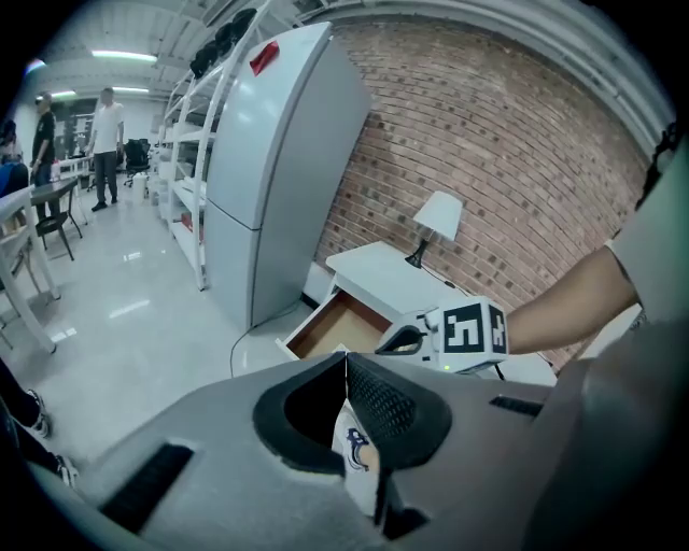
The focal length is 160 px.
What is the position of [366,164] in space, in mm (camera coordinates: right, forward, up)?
(152, 876, 652)

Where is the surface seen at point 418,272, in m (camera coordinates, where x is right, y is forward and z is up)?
(0.355, 0.711, -0.006)

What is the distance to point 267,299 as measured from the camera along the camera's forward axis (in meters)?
0.926

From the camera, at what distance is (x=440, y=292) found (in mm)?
611

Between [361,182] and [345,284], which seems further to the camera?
[361,182]

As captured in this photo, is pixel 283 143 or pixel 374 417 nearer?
pixel 374 417

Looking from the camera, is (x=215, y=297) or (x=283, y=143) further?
(x=215, y=297)

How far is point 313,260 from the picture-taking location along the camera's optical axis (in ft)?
4.095

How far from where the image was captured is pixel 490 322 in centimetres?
12.7

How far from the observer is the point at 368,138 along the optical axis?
819mm

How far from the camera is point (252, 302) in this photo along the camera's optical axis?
32.08 inches

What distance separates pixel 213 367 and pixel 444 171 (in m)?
1.594

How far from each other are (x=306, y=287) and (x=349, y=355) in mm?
1232

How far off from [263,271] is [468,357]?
2.735 feet

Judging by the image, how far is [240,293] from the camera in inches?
29.49

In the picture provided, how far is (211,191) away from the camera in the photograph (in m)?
0.654

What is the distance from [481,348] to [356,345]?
47.8cm

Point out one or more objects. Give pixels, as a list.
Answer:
- card (357, 456)
